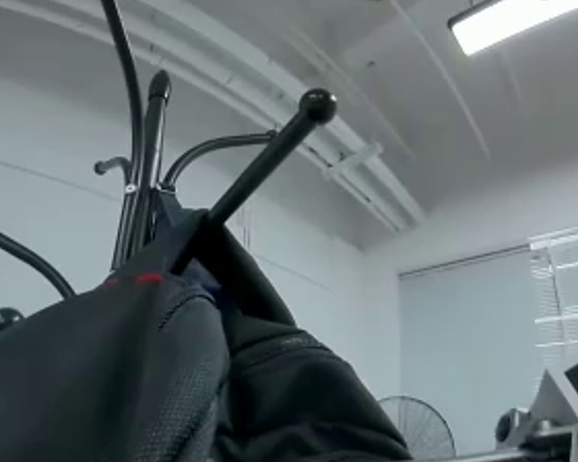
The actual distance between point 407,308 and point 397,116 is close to 150 cm.
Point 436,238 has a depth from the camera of 244 cm.
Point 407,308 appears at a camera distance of 236 cm.
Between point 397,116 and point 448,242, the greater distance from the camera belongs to point 397,116.
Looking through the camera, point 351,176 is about 208 cm away.
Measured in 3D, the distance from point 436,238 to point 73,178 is 235 cm.
